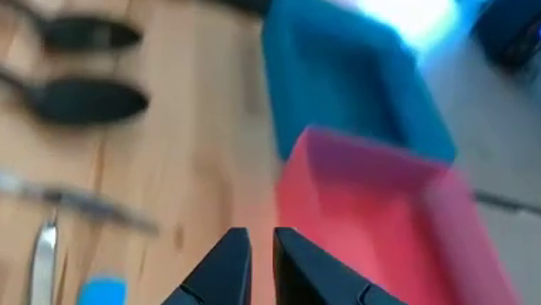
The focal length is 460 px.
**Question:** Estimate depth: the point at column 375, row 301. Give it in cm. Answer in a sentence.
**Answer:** From the viewpoint of this photo, the point at column 375, row 301 is 7.1cm away.

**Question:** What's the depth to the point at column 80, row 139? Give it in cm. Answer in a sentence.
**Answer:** From the viewpoint of this photo, the point at column 80, row 139 is 38.1cm away.

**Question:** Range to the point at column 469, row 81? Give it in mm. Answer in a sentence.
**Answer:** The distance from the camera to the point at column 469, row 81 is 3008mm.

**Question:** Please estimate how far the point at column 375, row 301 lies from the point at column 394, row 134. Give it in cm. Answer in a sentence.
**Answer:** The actual distance between the point at column 375, row 301 and the point at column 394, row 134 is close to 54.3cm.

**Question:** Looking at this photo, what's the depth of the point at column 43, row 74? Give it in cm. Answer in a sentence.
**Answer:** The distance between the lens and the point at column 43, row 74 is 40.9cm.

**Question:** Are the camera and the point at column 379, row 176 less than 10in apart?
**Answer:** no

